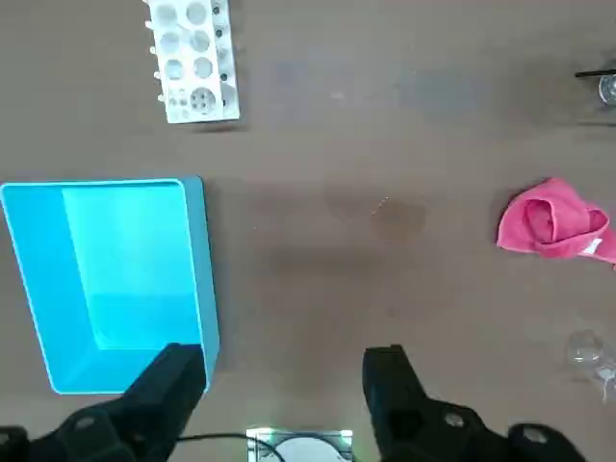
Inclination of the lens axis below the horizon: 74 deg
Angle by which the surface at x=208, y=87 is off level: 3 deg
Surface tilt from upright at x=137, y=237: 89 deg
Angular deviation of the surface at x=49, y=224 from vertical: 4 deg
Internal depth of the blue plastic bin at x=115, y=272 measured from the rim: 0.097 m
